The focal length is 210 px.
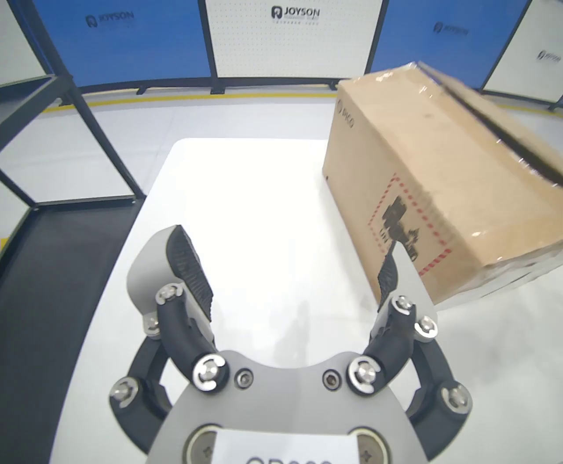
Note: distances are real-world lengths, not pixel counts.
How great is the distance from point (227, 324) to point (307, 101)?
2211 mm

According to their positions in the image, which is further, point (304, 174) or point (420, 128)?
point (304, 174)

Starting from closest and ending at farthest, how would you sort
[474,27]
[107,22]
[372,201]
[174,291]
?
[174,291]
[372,201]
[107,22]
[474,27]

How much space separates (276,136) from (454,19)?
2016 mm

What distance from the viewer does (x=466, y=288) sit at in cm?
17.7

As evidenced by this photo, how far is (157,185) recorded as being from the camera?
0.399 metres

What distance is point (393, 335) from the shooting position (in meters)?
0.072

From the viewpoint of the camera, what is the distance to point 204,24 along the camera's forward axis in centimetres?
158.6

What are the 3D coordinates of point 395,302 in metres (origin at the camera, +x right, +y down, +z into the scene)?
(0.044, 0.028, 0.083)

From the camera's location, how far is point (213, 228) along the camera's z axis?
34.5 cm

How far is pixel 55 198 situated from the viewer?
115.0cm

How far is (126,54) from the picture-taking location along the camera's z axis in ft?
5.378

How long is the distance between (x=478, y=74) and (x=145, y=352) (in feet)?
11.152

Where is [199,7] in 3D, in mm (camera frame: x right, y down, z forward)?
(-675, -1732, 1482)

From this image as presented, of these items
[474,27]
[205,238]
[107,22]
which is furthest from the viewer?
[474,27]

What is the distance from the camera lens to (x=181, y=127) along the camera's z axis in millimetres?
1624

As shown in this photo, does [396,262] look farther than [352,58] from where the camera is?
No

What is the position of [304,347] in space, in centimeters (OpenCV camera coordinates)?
(2.2, 13.8, 24.8)

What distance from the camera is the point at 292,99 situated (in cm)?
199.1

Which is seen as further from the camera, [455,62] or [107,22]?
[455,62]

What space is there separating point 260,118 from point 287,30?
80.8 cm

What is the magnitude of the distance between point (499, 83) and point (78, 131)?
13.819 feet

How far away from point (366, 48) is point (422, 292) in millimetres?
2595
